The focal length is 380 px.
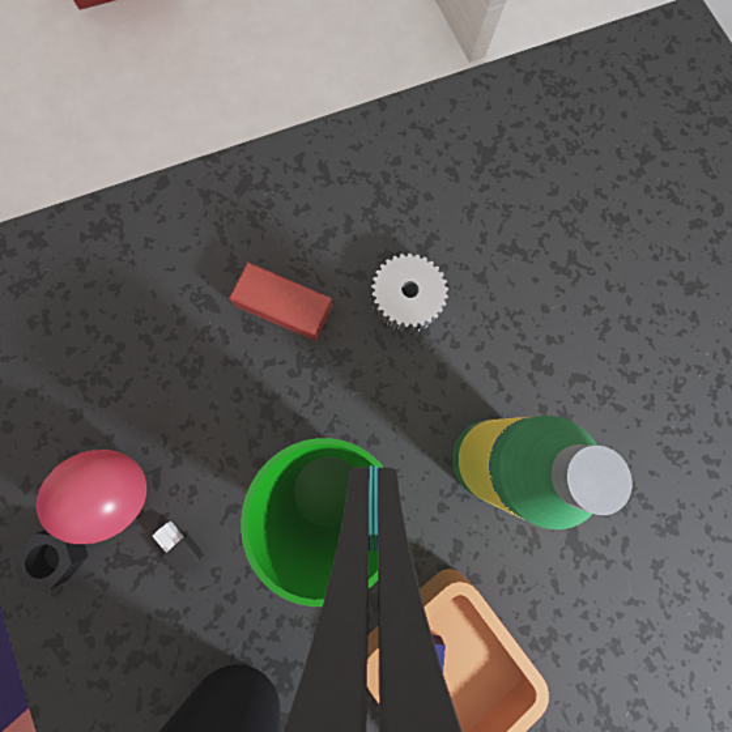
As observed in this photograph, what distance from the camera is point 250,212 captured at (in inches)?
12.35

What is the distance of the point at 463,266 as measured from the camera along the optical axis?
31.8 centimetres

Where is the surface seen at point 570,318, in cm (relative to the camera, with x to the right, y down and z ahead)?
(17.0, -4.0, 31.6)

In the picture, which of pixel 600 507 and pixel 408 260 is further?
pixel 408 260

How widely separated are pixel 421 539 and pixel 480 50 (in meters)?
1.477

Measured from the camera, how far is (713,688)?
10.80 inches

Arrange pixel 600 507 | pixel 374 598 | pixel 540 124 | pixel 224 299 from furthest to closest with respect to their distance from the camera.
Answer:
pixel 540 124
pixel 224 299
pixel 374 598
pixel 600 507

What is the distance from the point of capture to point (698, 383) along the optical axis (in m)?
0.314

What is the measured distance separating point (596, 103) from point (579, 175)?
80mm

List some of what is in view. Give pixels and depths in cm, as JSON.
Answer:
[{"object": "ball", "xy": [92, 497], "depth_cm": 22.0}, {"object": "plug", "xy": [178, 548], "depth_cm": 25.6}, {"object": "nut", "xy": [38, 566], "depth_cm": 25.3}, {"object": "gear", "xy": [413, 282], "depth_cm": 29.4}, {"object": "bottle", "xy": [541, 469], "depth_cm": 18.7}, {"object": "tray", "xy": [475, 660], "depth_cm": 26.4}]

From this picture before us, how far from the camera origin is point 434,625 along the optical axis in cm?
26.6

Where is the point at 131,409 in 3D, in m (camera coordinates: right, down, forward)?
(-0.173, 0.032, 0.281)

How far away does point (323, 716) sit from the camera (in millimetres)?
64

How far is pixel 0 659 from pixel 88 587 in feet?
1.511

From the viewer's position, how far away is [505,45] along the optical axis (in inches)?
49.04

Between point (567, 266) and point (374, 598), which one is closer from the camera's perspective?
point (374, 598)

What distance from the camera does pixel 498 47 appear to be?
1242 millimetres

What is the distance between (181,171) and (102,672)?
370mm
